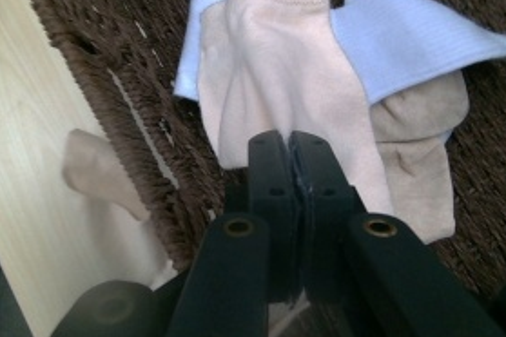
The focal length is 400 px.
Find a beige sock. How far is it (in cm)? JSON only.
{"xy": [421, 111], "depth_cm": 22.0}
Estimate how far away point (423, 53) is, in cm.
21.7
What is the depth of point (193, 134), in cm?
26.0
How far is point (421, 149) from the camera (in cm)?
22.5
